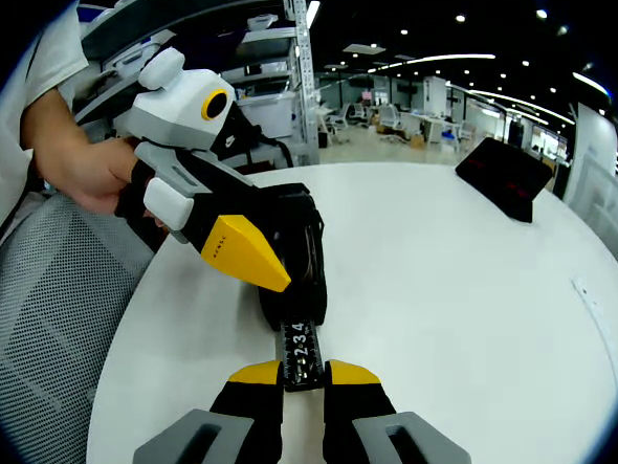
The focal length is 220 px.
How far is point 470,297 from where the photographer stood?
160 millimetres

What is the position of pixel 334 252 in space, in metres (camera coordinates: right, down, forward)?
(0.028, 0.023, 0.237)

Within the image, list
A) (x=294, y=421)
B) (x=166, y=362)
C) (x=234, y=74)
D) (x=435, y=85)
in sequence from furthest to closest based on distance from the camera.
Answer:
(x=435, y=85), (x=234, y=74), (x=166, y=362), (x=294, y=421)

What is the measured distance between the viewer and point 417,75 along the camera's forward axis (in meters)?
4.283

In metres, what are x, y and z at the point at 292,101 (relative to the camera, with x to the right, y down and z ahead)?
(-0.083, -0.707, 1.041)

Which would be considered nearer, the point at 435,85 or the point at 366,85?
the point at 435,85

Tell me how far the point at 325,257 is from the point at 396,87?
6369 mm

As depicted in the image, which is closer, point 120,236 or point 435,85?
point 120,236

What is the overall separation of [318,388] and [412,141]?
4.425 metres

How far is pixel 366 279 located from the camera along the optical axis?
200 millimetres

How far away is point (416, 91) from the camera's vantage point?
14.955ft

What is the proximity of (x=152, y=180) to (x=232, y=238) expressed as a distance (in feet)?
0.197

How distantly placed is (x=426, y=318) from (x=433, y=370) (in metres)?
0.047

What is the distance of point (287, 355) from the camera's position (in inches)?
4.38

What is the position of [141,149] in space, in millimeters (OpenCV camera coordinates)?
(-108, -57, 107)

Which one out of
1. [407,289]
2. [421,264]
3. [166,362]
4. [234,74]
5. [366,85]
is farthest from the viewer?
[366,85]

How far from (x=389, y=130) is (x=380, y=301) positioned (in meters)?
4.926

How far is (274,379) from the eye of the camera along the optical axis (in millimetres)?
76

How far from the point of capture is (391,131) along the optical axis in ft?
13.715

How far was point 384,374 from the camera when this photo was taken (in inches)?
4.70

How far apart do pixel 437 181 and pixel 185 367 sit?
50.0cm

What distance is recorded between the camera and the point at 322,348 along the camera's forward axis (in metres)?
0.144

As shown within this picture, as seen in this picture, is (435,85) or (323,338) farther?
(435,85)
